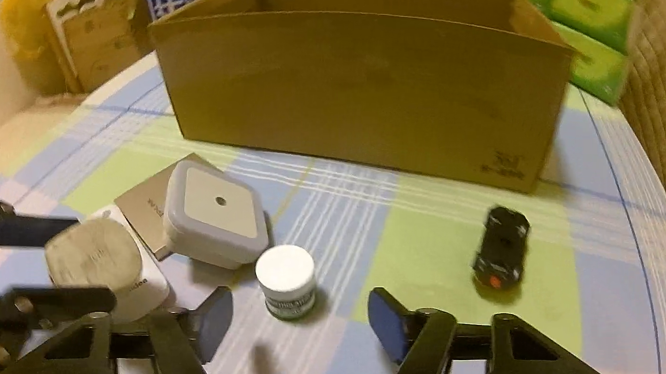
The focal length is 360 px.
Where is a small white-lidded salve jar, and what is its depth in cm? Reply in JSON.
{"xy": [286, 278], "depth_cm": 18.0}
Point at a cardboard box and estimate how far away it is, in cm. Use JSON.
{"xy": [426, 74], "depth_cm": 21.6}
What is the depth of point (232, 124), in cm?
31.2
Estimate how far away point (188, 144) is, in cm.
34.3
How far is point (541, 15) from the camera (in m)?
0.22
